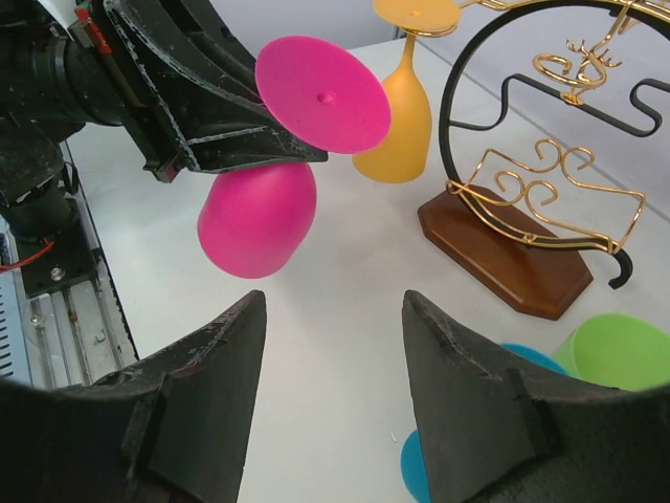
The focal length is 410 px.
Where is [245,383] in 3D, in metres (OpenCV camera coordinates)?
(-0.025, 0.036, 0.112)

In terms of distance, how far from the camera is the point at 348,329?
0.444 metres

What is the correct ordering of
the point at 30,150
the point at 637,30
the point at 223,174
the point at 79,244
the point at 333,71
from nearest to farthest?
the point at 333,71 → the point at 223,174 → the point at 30,150 → the point at 79,244 → the point at 637,30

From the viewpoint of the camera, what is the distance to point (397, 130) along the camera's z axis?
0.401 metres

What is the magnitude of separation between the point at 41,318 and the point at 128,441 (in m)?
0.467

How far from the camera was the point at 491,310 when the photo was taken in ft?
1.552

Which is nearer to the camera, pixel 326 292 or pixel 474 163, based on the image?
pixel 326 292

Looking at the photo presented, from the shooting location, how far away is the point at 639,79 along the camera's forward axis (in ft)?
1.904

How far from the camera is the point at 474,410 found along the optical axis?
0.241ft

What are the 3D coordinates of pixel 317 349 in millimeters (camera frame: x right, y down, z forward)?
(-21, 102, 426)

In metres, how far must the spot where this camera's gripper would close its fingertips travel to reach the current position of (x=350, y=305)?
0.316

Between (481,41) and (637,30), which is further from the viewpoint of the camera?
(637,30)

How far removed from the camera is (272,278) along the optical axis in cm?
47.6

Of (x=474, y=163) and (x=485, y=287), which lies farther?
(x=474, y=163)

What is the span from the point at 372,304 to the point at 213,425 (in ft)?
1.272

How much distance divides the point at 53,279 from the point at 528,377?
50.4cm

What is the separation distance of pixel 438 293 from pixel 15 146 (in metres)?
0.458

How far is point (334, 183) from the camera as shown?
57.8cm

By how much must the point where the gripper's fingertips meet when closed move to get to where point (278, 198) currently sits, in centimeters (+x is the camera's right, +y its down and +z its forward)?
(-3.5, -5.0, 10.9)

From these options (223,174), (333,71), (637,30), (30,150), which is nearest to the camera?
(333,71)

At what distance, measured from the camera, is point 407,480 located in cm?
35.6

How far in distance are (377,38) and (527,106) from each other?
38.4 centimetres

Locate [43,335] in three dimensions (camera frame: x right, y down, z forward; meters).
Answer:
(-0.299, 0.086, 0.410)

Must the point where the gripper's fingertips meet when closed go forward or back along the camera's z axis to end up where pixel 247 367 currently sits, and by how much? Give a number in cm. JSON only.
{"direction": "back", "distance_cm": 3.5}

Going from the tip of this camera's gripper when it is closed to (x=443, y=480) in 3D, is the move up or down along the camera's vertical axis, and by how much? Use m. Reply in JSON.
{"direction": "down", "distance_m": 0.037}

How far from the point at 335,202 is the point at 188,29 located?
0.360m

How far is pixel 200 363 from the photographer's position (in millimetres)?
83
